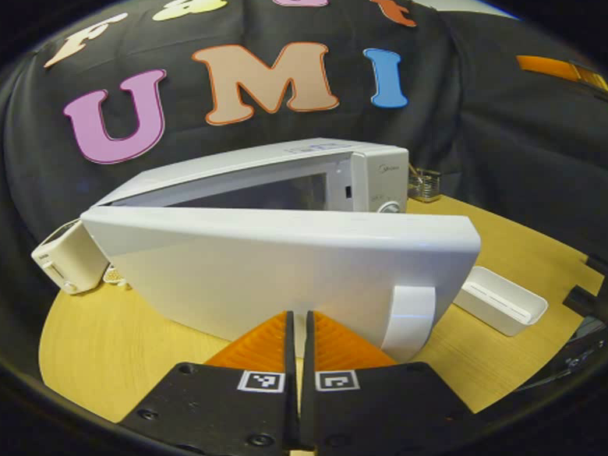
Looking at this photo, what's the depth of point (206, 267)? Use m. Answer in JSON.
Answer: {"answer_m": 0.154}
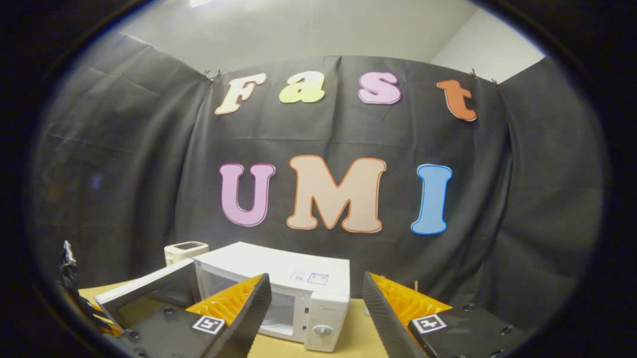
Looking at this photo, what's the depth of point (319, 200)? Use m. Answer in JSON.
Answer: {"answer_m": 0.731}
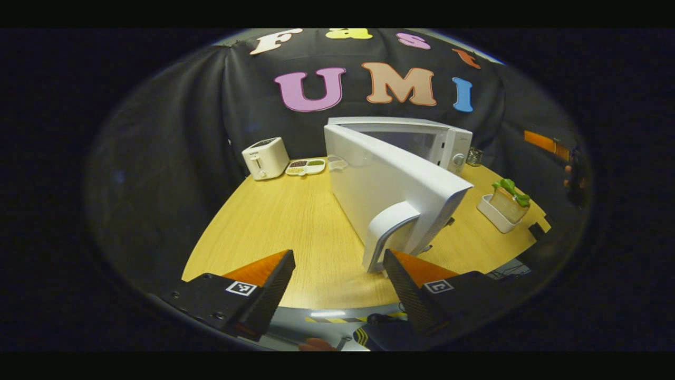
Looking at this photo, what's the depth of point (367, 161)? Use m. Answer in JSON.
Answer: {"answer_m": 0.197}
